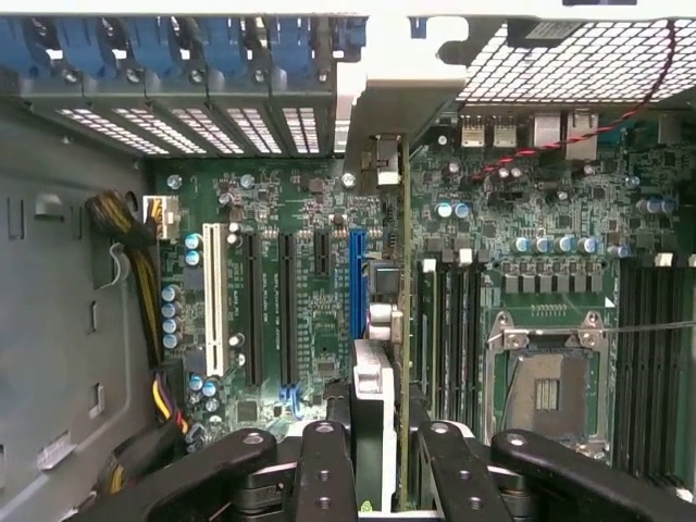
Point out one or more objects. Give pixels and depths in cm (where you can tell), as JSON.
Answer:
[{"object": "motherboard", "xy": [303, 327], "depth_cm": 25.5}, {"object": "graphics card", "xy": [381, 327]}]

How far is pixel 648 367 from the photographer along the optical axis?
263mm

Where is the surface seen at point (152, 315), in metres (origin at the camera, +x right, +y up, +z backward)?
(-0.110, -0.028, -0.242)

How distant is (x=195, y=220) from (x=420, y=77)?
18.7cm

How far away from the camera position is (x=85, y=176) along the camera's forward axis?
188mm

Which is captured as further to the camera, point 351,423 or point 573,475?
point 351,423

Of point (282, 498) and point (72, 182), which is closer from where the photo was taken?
point (282, 498)

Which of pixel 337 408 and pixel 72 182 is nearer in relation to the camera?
pixel 337 408

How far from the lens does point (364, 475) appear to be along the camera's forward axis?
123 millimetres

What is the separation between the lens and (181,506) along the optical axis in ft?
0.27

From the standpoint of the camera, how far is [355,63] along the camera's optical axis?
0.457 feet

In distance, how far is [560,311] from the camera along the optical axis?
25.9 cm

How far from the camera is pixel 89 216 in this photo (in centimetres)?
19.1

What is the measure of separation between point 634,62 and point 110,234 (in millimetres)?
223

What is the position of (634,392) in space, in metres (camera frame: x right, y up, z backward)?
(0.177, -0.077, -0.261)

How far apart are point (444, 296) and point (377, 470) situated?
0.14m

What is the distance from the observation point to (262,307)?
0.25 meters

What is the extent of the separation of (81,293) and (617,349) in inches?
11.67
